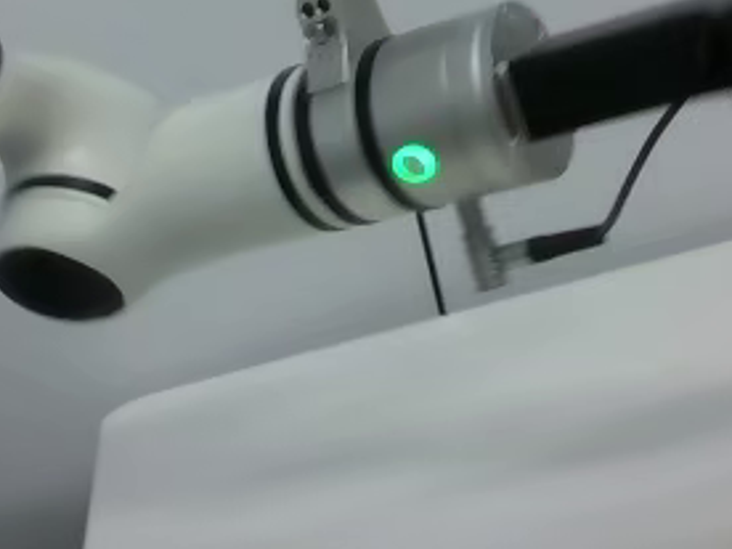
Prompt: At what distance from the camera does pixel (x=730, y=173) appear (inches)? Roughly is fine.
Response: Roughly 35 inches

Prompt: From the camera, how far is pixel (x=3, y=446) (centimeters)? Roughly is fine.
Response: Roughly 88 centimeters

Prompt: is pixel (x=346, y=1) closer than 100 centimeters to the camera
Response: Yep

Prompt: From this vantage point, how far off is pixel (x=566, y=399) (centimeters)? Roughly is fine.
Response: Roughly 72 centimeters

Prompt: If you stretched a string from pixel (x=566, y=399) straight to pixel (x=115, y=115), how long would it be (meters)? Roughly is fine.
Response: Roughly 0.24 meters

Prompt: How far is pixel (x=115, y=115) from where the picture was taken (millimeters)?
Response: Roughly 637 millimeters

